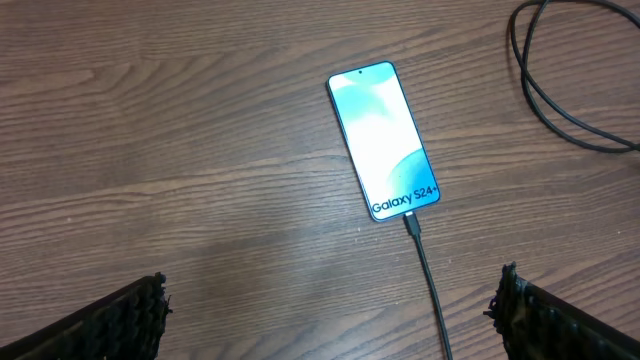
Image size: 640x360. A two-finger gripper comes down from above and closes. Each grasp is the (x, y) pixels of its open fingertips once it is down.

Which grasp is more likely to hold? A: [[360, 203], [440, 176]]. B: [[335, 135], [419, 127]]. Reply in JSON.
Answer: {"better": "B", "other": "off_balance"}

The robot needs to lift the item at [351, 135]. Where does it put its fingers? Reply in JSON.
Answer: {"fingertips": [[345, 166], [426, 141]]}

